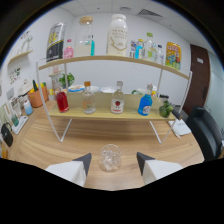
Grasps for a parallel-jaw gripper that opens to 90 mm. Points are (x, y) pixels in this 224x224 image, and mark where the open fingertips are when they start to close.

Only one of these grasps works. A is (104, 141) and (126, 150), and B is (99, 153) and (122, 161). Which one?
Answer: B

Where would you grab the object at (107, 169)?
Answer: [[96, 159], [122, 162]]

